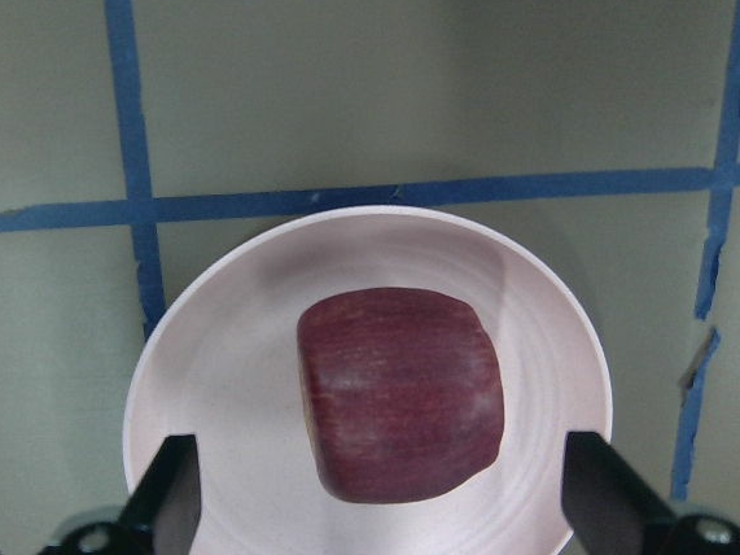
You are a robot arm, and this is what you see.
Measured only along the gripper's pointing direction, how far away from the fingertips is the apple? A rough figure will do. 27 mm
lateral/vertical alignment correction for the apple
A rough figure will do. Right: 7 mm and up: 6 mm
